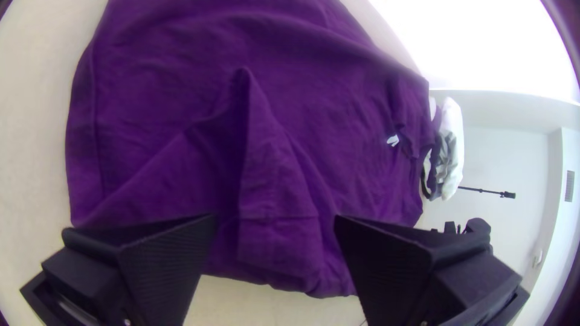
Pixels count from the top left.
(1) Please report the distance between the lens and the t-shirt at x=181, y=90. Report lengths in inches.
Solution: 4.5 in
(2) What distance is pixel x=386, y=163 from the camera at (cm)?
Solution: 31.0 cm
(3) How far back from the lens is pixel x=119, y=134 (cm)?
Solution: 9.4 cm
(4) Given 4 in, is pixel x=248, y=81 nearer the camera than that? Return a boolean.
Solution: false
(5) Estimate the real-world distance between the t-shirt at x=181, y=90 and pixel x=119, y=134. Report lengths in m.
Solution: 0.047 m
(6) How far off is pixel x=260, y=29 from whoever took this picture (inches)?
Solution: 5.4 in
